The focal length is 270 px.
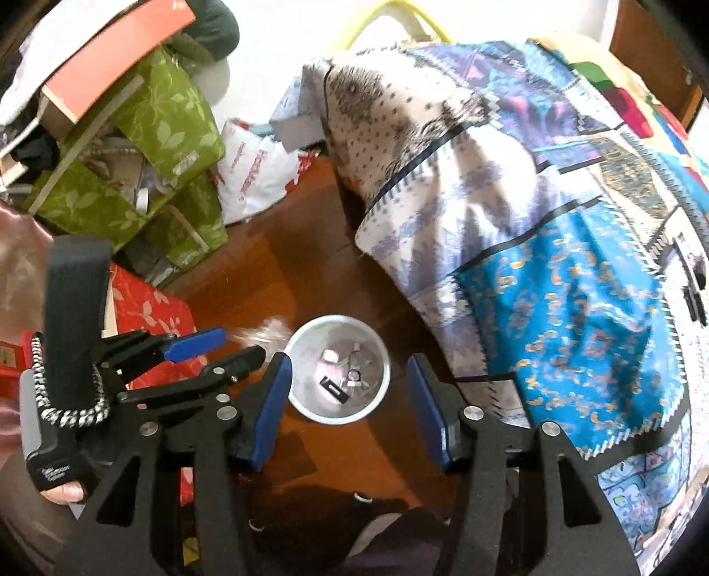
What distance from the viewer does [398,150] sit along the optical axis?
231mm

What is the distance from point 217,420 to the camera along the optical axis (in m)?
0.069

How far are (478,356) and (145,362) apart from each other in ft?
0.978

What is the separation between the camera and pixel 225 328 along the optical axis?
0.703 metres

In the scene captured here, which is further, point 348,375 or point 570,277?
point 348,375

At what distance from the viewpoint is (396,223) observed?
0.885ft

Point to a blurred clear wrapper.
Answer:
(266, 332)

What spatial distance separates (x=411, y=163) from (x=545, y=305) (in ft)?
0.572

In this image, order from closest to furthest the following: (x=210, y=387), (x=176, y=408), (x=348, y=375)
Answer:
1. (x=176, y=408)
2. (x=210, y=387)
3. (x=348, y=375)

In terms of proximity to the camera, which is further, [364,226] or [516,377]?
[364,226]

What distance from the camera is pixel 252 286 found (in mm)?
735

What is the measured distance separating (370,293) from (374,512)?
21.67 inches

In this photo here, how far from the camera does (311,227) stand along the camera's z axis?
77.3 cm

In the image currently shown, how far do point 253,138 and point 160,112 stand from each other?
34.8 centimetres

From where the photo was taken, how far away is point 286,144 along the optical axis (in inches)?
18.29

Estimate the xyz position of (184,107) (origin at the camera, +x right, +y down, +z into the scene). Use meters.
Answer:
(-0.294, -0.338, 0.344)

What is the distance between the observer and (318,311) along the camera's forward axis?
0.684m

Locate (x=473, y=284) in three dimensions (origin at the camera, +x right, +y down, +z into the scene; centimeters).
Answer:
(12.4, -0.9, 24.8)
